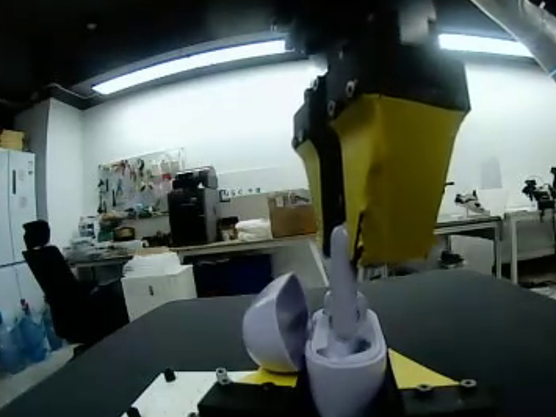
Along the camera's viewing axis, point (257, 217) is 3.0 meters out.
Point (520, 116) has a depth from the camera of 2.7 meters.
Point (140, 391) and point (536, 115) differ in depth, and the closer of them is point (140, 391).
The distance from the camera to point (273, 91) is 3.2 meters.
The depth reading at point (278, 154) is 3.1 meters.
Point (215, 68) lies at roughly 3.3 meters from the camera.
